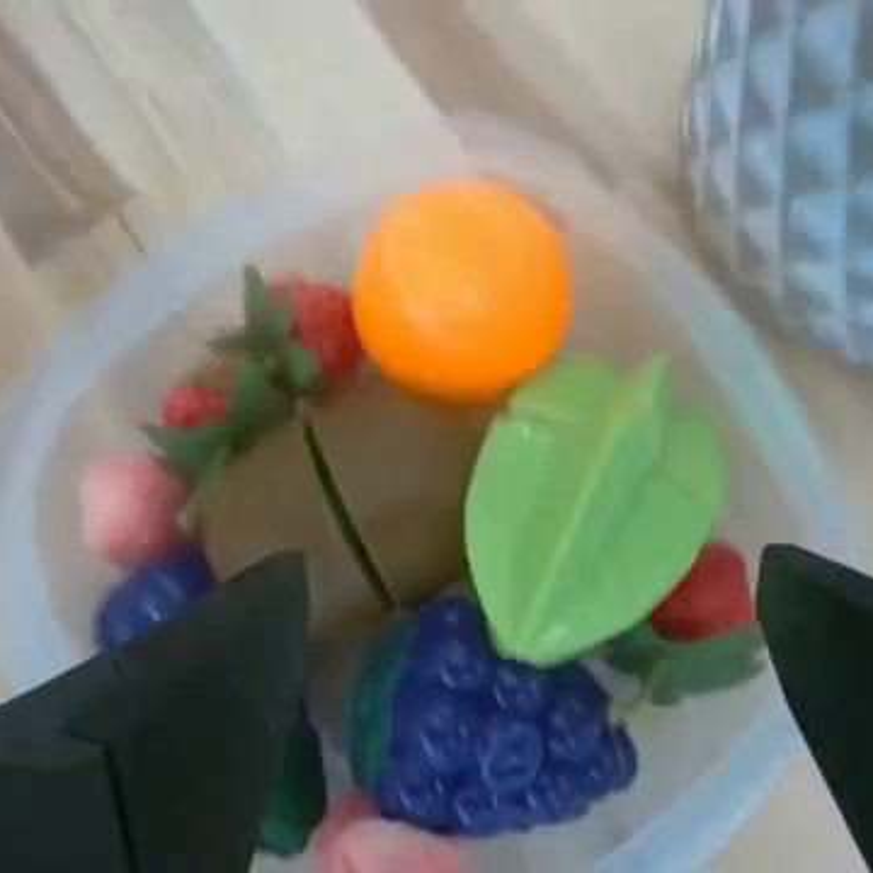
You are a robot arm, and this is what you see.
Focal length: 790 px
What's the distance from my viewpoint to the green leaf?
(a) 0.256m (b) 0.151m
(b)
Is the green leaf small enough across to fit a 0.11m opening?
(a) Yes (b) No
(a)
